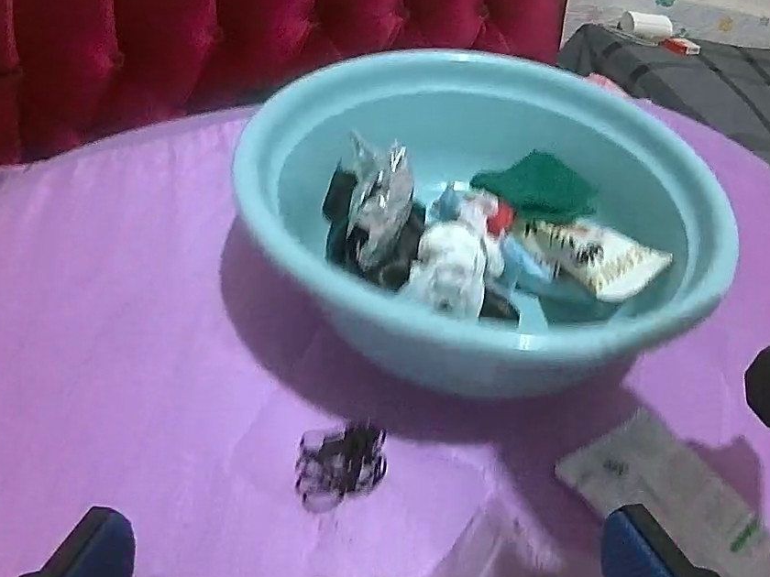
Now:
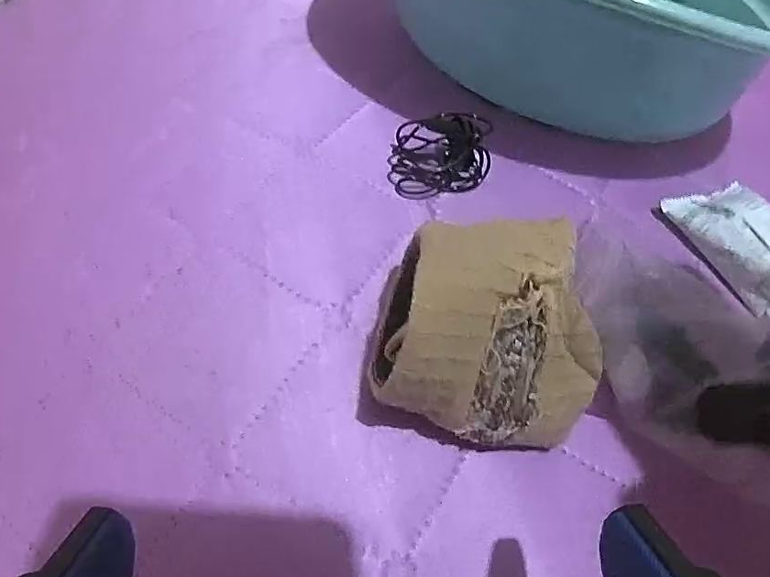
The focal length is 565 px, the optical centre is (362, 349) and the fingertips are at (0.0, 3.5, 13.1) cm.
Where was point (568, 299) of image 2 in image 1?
out of view
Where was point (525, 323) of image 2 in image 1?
out of view
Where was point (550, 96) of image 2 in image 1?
[446, 377]
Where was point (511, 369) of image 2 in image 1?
out of view
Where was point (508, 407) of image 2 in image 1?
out of view
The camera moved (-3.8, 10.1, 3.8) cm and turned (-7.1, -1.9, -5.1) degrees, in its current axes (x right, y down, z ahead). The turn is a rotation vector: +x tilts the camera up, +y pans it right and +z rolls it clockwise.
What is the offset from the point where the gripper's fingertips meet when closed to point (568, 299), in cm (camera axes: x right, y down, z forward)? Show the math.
Same point in image 1: out of view, so can't triangulate
Depth ≈ 14.6 cm
Right of the camera ≈ 5.6 cm
Down from the camera ≈ -1.3 cm
From the fingertips = (right, down, depth) - fingertips = (5.6, -1.3, 14.6) - (0.0, 3.5, 13.1) = (5.6, -4.8, 1.5) cm
Is that point where the fingertips would close? no
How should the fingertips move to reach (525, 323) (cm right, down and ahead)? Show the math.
Same point in image 1: out of view, so can't triangulate
Depth ≈ 14.3 cm
Right of the camera = (x - centre x) × depth / focal length = (525 - 362) × 14.3 / 565 = 4.1 cm
Down from the camera = (y - centre y) × depth / focal length = (323 - 349) × 14.3 / 565 = -0.7 cm
From the fingertips = (right, down, depth) - fingertips = (4.1, -0.7, 14.3) - (0.0, 3.5, 13.1) = (4.1, -4.2, 1.2) cm
Is that point where the fingertips would close? no
